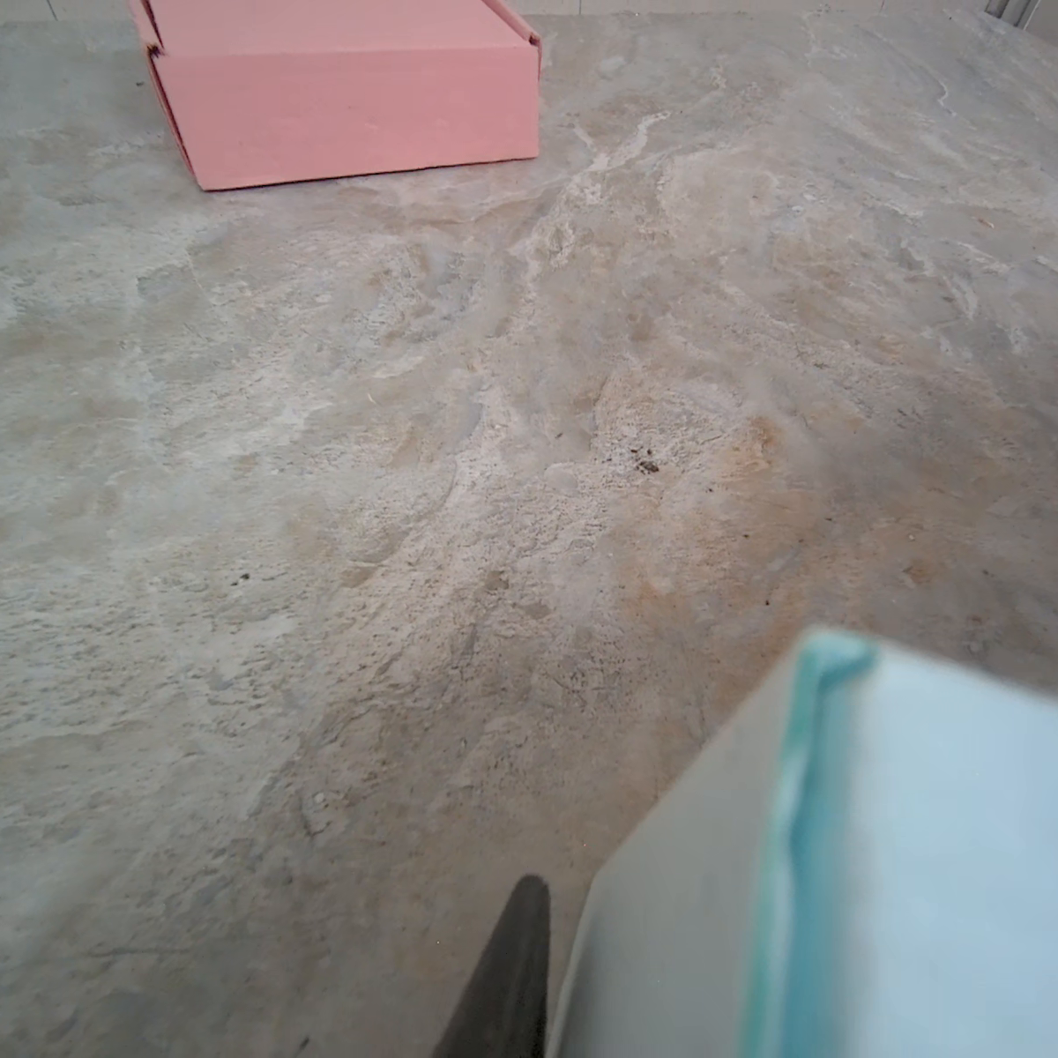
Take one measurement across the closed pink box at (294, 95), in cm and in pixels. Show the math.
Real size ≈ 15.0 cm
Opposite edges: (159, 95), (540, 95)
Apparent size = 540 − 159 = 381 px
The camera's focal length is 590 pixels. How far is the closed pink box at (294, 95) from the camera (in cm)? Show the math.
Distance from the camera = focal length × real size ÷ apparent size = 590 × 15.0 ÷ 381 = 23.2 cm
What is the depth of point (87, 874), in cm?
11.0
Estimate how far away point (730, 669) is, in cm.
14.8
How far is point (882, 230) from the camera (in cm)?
29.2
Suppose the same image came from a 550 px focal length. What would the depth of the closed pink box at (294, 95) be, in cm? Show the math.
Distance from the camera = focal length × real size ÷ apparent size = 550 × 15.0 ÷ 381 = 21.7 cm
